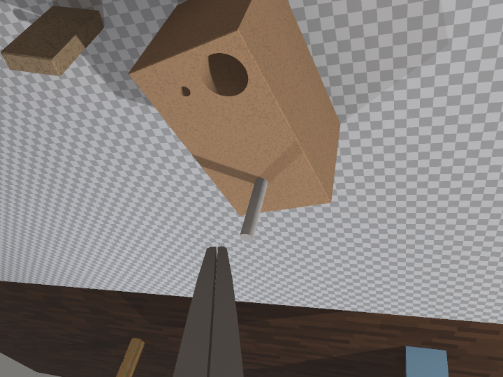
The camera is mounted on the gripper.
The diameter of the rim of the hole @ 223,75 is 2.5 centimeters.
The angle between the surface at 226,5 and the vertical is 0°.
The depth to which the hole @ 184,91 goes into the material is 0.5 centimeters.
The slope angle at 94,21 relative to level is 90°.
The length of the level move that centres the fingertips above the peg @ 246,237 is 6.2 centimeters.
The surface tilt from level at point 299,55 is 90°.
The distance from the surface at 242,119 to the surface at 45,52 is 12.8 centimeters.
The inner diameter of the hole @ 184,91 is 0.6 centimeters.
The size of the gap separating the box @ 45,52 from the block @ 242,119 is 5.8 centimeters.
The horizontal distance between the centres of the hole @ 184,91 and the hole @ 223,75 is 2.5 centimeters.
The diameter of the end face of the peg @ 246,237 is 0.8 centimeters.
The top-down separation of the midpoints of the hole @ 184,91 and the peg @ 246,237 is 7.5 centimeters.
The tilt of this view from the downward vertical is 51°.
